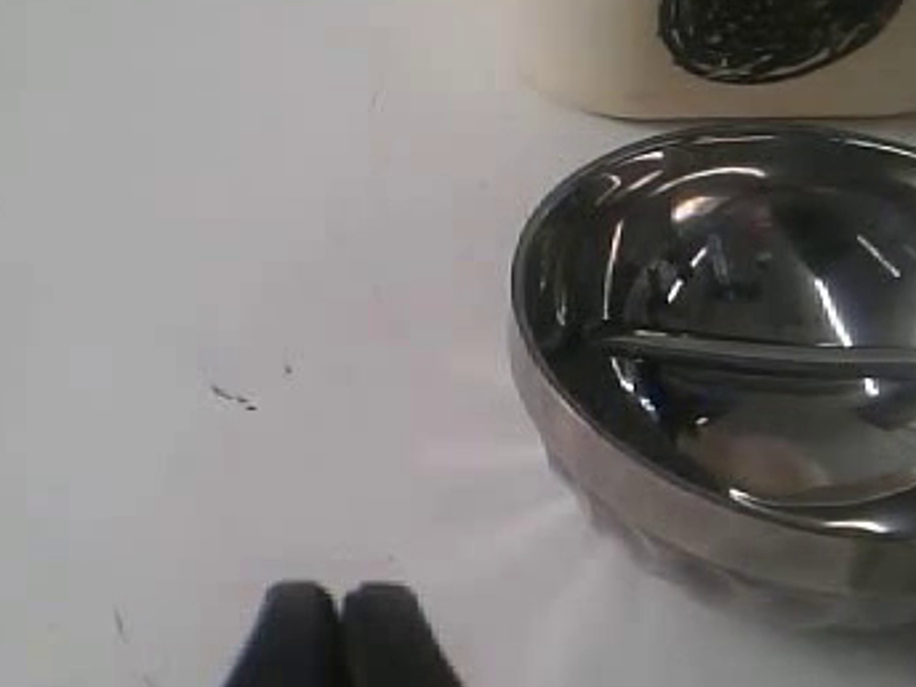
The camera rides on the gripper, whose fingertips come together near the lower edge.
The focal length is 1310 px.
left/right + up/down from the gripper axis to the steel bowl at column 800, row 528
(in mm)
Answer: right by 76 millimetres, then down by 33 millimetres
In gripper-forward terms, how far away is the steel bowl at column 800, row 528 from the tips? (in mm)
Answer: 88 millimetres
